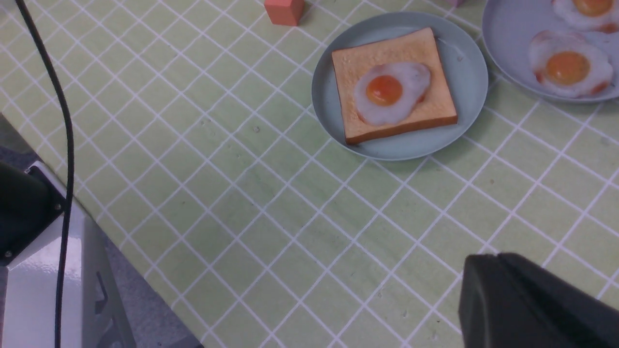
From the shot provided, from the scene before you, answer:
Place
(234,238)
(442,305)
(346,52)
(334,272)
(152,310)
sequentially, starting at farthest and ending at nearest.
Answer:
1. (152,310)
2. (346,52)
3. (234,238)
4. (334,272)
5. (442,305)

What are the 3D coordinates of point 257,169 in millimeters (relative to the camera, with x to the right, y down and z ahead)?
(-69, -14, 496)

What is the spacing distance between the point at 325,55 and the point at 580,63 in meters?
0.268

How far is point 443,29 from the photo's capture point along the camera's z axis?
0.500 meters

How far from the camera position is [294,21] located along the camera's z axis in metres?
0.553

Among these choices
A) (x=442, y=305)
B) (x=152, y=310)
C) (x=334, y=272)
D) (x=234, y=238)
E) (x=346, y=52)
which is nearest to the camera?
(x=442, y=305)

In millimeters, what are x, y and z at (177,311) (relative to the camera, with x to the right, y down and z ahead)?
(-145, 132, 452)

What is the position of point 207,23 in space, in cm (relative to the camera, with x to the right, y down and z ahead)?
(-15.1, -21.6, 59.8)

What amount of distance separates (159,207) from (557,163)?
42.4cm

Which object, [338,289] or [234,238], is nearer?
[338,289]

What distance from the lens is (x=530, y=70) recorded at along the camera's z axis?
469 mm

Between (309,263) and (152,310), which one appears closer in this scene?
(309,263)

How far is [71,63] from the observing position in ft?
2.042

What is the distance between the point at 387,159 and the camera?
44.5 cm

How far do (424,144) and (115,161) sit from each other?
37.0cm

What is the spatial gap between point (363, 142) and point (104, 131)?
0.334 metres

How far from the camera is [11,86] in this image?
628 mm

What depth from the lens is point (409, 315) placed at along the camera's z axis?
1.330ft

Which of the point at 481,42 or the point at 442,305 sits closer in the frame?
the point at 442,305

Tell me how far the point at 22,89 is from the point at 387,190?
0.536 meters

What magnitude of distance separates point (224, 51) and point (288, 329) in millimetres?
358

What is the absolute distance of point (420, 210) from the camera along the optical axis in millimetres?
440

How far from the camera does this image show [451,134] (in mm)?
457
